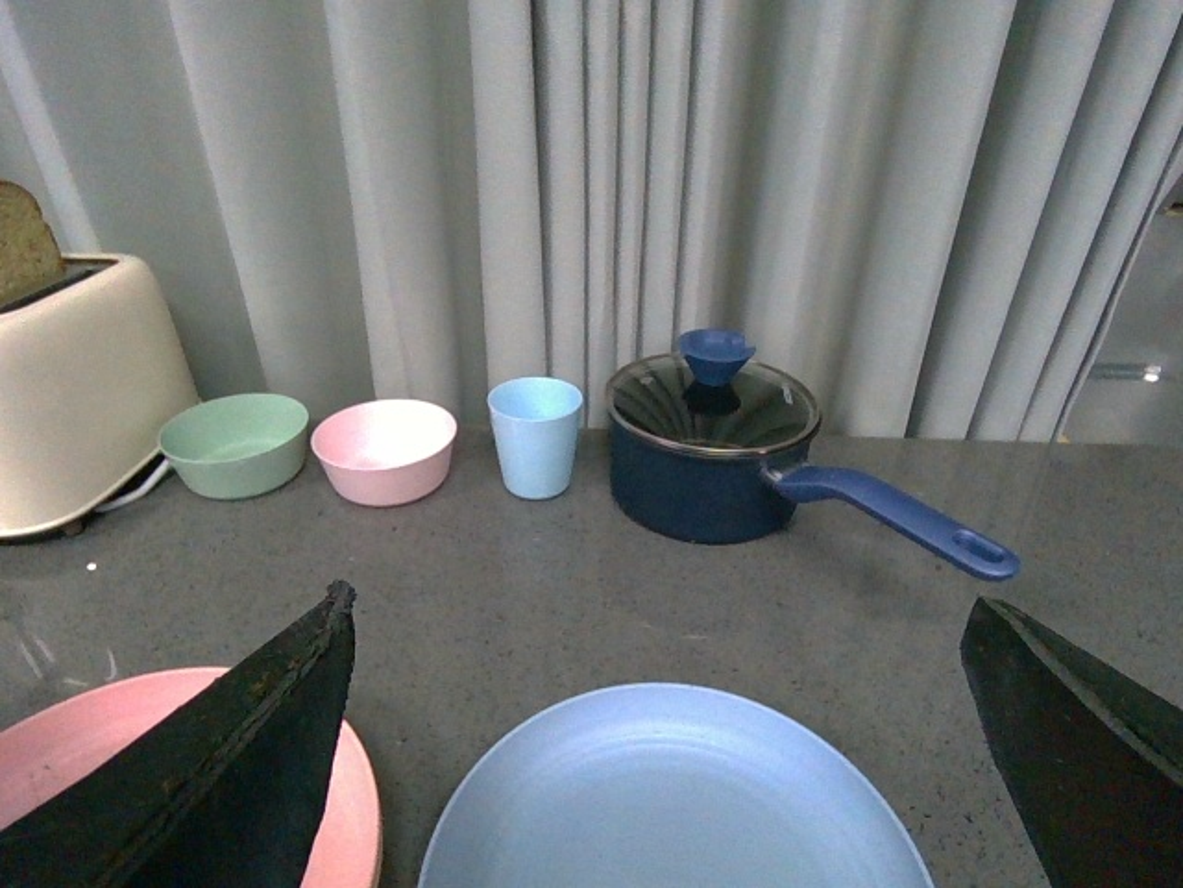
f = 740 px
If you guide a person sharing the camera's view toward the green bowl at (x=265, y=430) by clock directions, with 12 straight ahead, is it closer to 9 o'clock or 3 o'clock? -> 9 o'clock
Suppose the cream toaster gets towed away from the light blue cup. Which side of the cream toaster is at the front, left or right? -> left
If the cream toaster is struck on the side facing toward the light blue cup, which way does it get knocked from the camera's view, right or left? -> left
